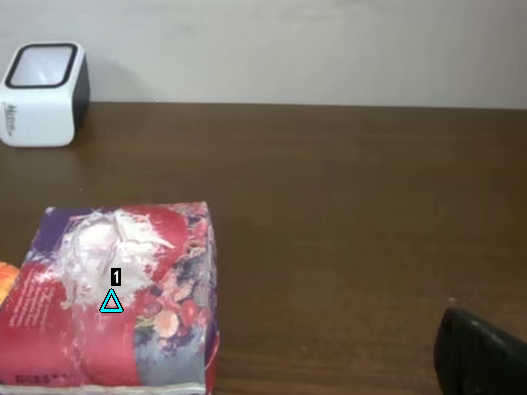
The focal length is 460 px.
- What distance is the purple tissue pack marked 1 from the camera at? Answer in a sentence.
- The distance from the camera to the purple tissue pack marked 1 is 9.6 inches.
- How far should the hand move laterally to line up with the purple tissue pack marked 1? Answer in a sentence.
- Centering the tool tip on the purple tissue pack marked 1 calls for a sideways translation of 1.9 inches to the left.
